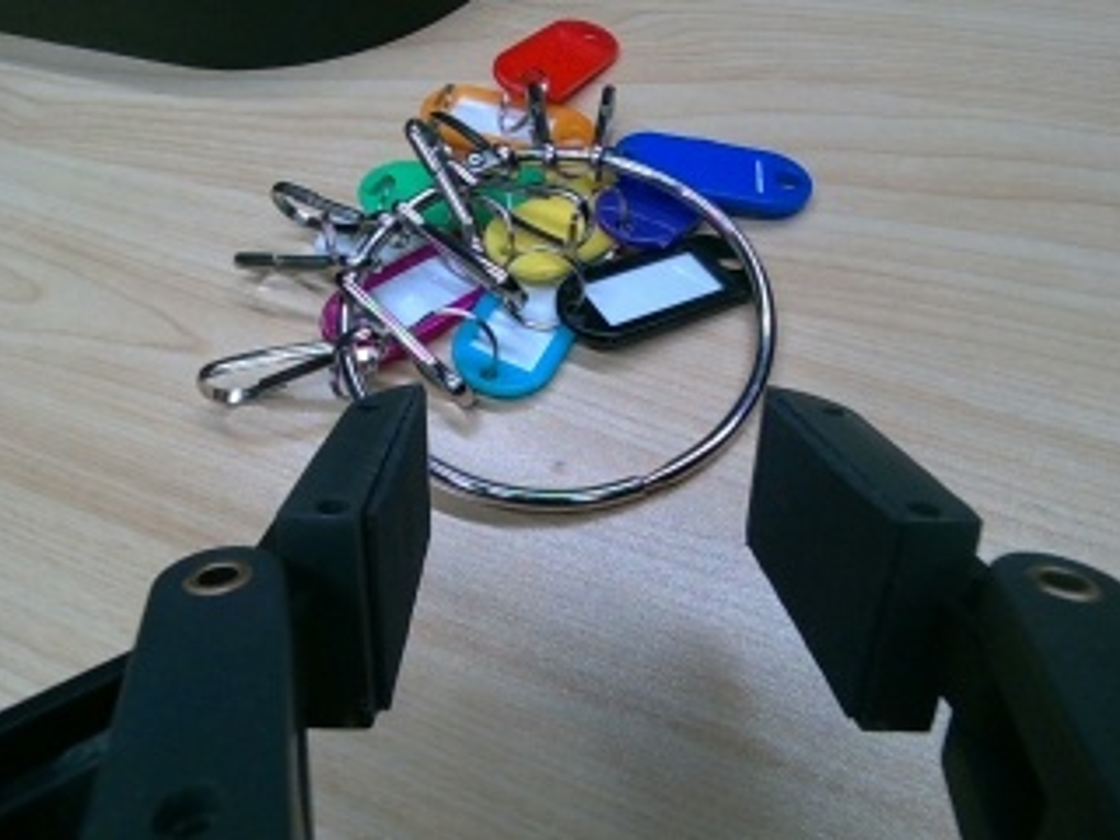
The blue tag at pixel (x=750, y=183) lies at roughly eighteen centimetres from the camera.
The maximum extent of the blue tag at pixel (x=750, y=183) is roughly four centimetres.
